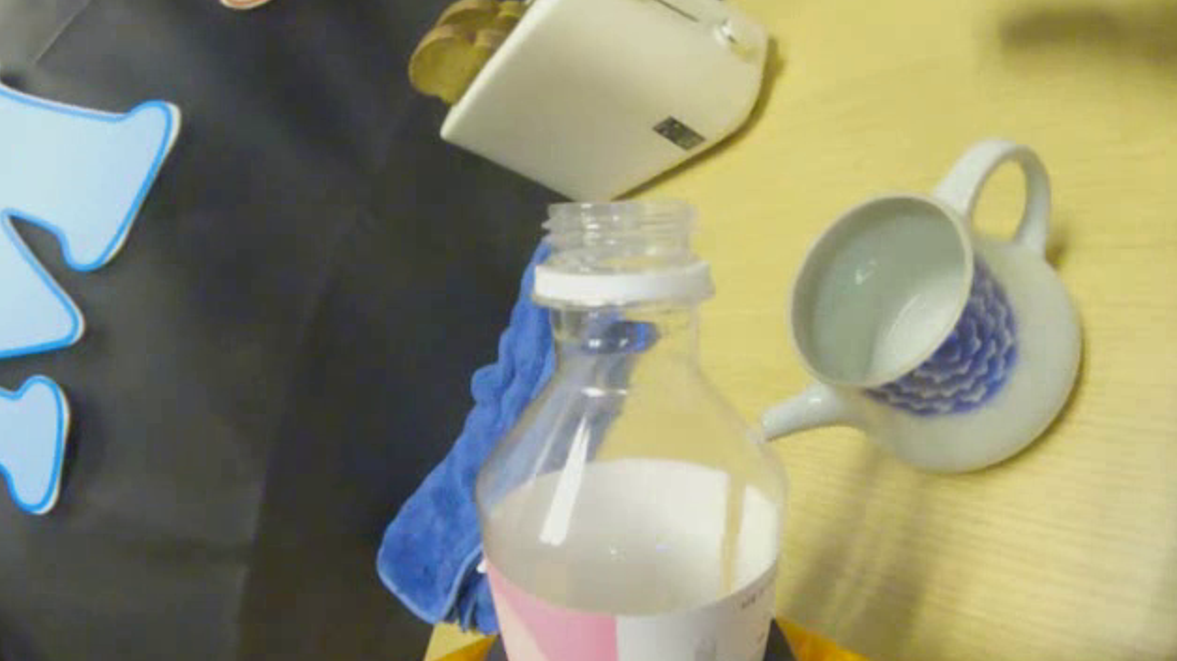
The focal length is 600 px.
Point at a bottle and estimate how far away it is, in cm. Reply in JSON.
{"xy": [630, 478], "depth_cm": 9.4}
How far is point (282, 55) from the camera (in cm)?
36.1
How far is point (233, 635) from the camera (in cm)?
37.9
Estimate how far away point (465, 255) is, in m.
0.459
